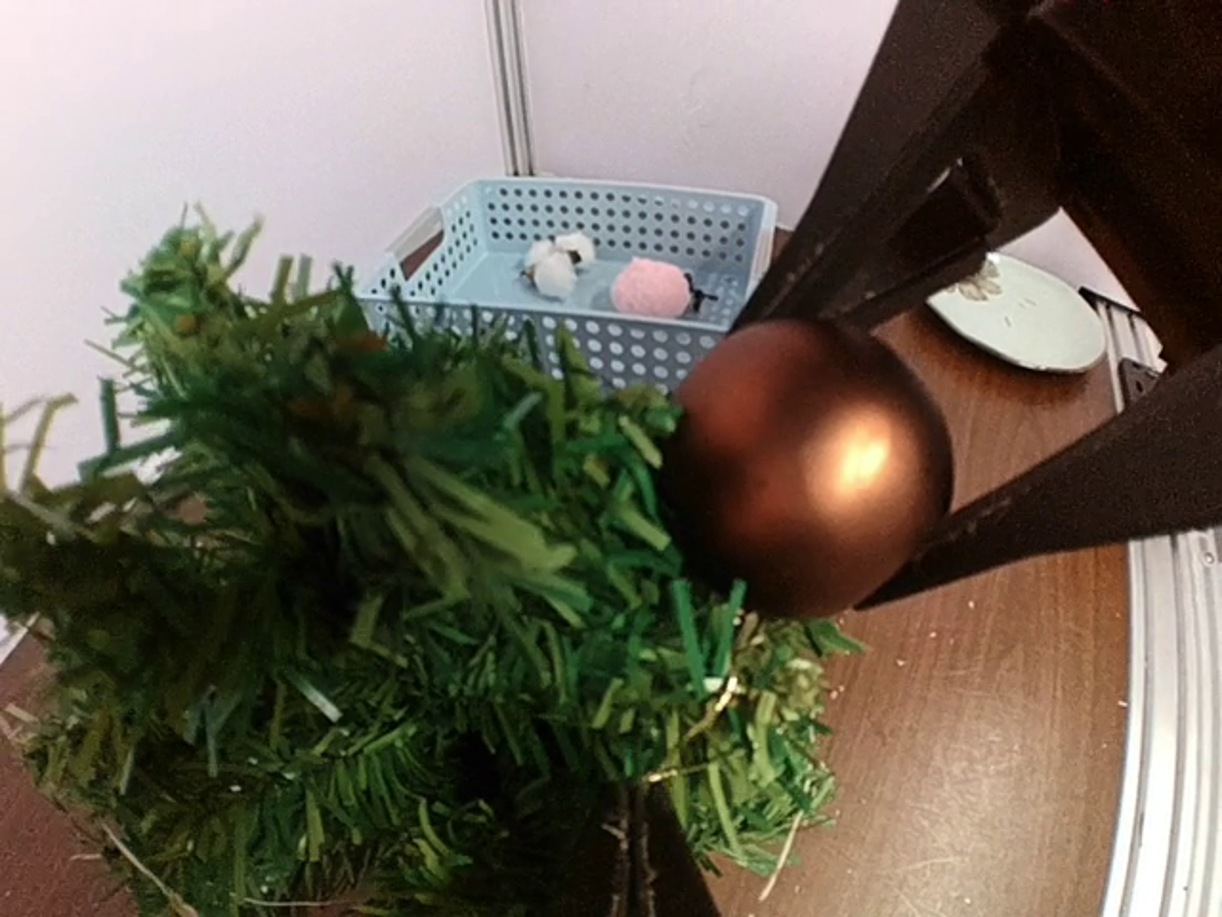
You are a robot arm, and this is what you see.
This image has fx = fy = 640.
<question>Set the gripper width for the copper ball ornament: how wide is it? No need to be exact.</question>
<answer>4 cm</answer>
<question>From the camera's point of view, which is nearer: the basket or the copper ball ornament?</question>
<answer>The copper ball ornament</answer>
